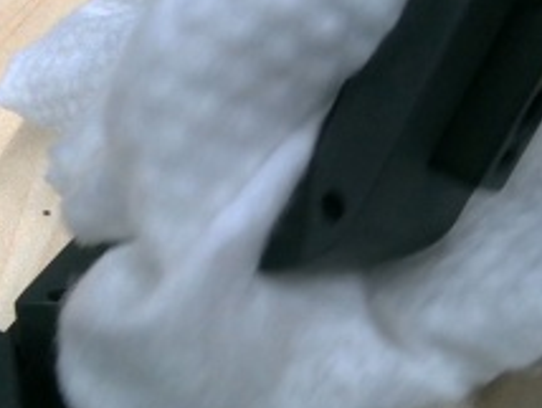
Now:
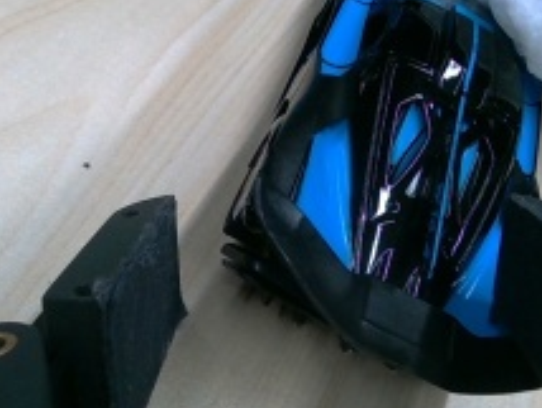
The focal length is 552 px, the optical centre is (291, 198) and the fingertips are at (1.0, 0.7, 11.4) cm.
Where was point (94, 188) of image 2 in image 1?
[59, 234]
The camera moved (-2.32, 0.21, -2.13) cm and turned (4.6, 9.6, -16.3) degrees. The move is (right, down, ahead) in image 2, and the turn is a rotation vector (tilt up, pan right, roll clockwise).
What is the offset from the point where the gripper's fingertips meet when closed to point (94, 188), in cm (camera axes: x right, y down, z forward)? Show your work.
In image 1: (59, 234)
Lens distortion: small
Corrected for the turn = (59, 234) rotated by (-4.6, -9.6, 16.3) degrees = (-67, 196)
Shift in x = -67 − 94 = -161 px
Pixels from centre = -67 − 291 = -358 px
Depth = (focal length × move right − pixels from centre × move ahead) ÷ shift = (552 × (-2.32) − (-358) × (-2.13)) ÷ (-161) = (-1280.64 − 762.54) ÷ (-161) = -2043.18 ÷ (-161) = 12.7 cm
Right of the camera = (x − centre x) × depth ÷ focal length = (94 − 291) × 12.7 ÷ 552 = -4.5 cm
Down from the camera = (y − centre y) × depth ÷ focal length = (188 − 198) × 12.7 ÷ 552 = -0.2 cm
Offset = (right, down, depth) − fingertips = (-4.5, -0.2, 12.7) − (1.0, 0.7, 11.4) = (-5.5, -0.9, 1.3) cm
Is that point where the fingertips would close? no
